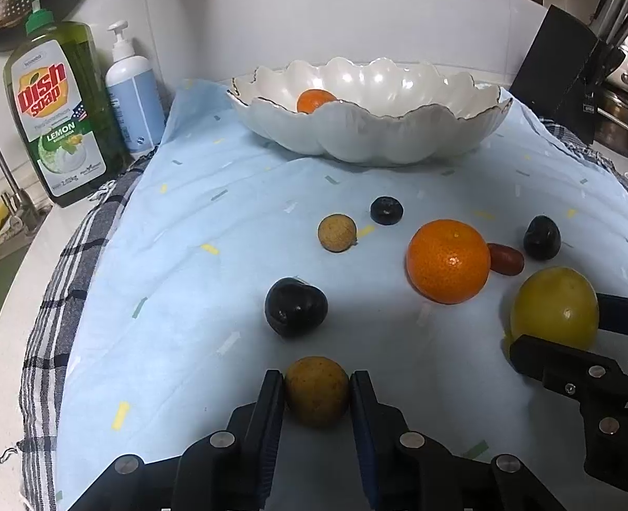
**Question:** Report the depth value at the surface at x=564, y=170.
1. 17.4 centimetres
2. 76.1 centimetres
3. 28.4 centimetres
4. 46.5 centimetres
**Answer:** 3

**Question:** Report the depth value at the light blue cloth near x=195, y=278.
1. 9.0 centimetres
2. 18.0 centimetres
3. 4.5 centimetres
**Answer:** 2

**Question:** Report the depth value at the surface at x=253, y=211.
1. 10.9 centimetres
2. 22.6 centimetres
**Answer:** 2

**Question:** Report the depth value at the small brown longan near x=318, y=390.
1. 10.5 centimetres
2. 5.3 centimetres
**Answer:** 1

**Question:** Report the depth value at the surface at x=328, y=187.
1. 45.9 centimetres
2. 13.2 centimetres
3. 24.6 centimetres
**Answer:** 3

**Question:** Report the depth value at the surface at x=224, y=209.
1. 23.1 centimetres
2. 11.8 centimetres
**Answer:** 1

